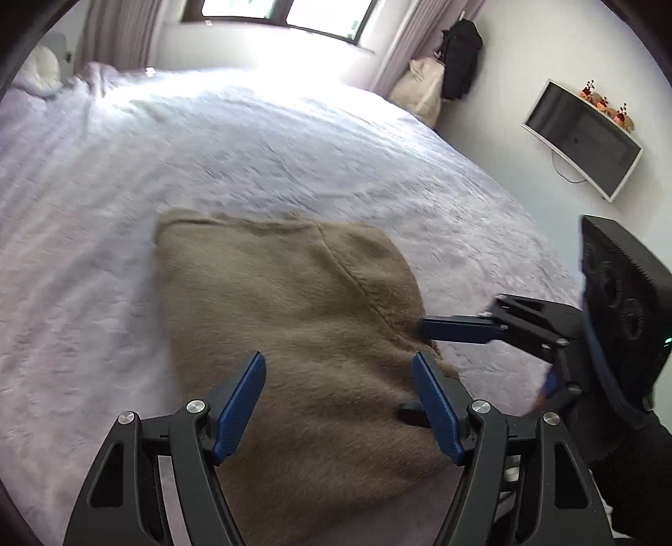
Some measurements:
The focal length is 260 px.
<question>The bed located at x=251, y=139 — depth, in mm? A rough figure will do.</question>
<answer>Approximately 406 millimetres</answer>
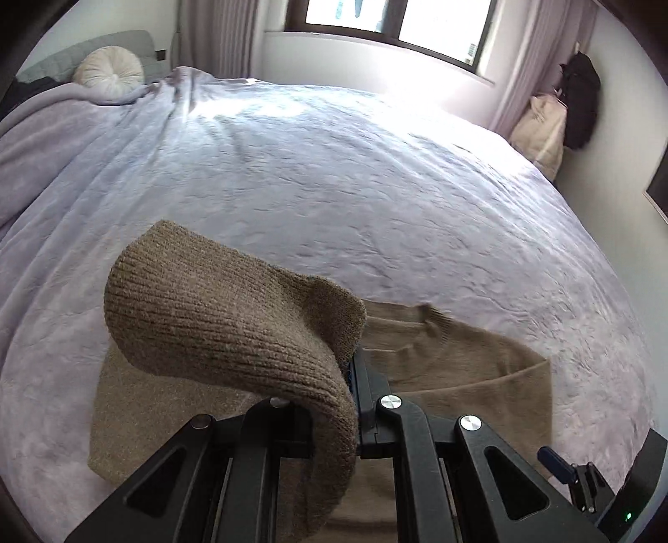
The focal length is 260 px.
<question>The surface at x=189, y=143 — depth, in mm? A rough figure will do.</question>
<answer>Approximately 447 millimetres</answer>
